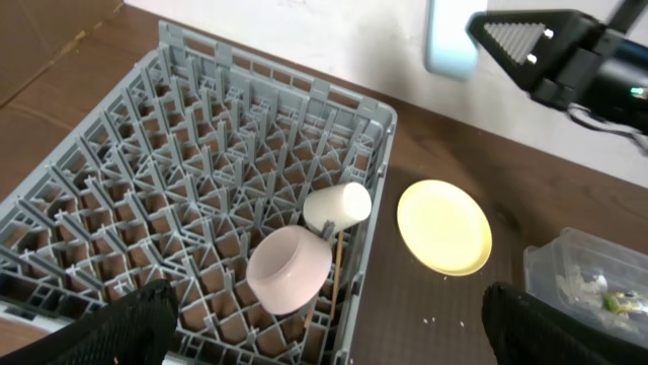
[INFO] left or right from the fingertips to the cup located at (289, 265): left
[INFO] jaw tips to the cup located at (289, 265) forward along the tool axis: 24.1 cm
